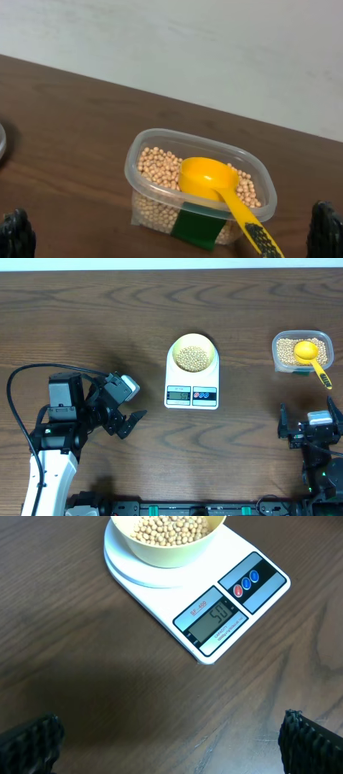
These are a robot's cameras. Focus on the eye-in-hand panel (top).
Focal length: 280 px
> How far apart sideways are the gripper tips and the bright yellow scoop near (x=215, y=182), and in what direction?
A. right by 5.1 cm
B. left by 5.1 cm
A.
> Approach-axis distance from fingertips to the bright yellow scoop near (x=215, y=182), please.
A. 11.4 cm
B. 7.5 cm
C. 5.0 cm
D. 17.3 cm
D.
